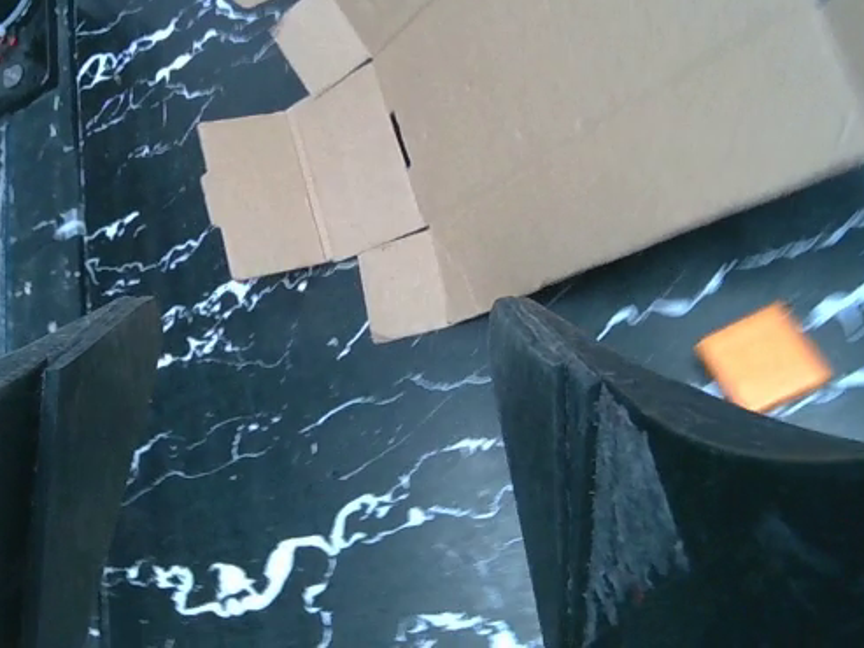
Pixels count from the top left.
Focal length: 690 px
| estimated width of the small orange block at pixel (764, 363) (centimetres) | 3.1 |
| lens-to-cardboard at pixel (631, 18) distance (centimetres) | 23.3 |
